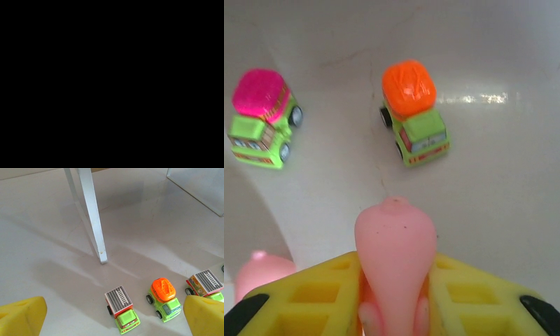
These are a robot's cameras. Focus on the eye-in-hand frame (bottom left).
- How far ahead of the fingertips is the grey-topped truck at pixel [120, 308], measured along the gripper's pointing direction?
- 0.050 metres
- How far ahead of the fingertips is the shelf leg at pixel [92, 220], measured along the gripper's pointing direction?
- 0.098 metres
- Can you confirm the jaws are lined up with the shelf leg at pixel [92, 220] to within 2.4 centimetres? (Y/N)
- N
